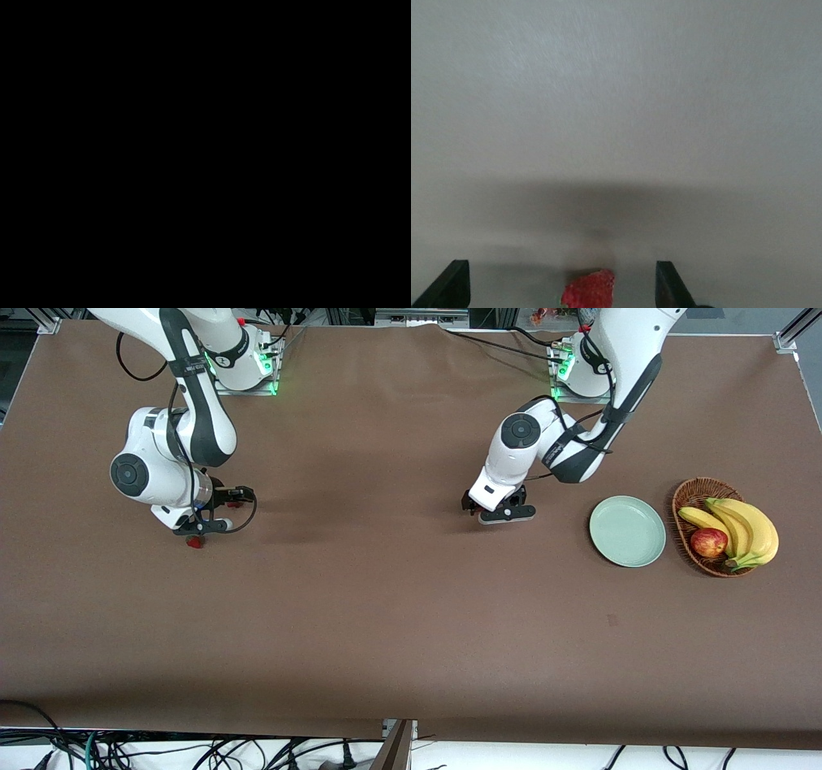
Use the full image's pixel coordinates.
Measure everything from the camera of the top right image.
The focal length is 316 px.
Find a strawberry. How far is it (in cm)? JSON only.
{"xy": [589, 299], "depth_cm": 17.2}
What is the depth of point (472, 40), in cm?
18.6
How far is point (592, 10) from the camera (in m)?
0.184
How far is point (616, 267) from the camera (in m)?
0.196
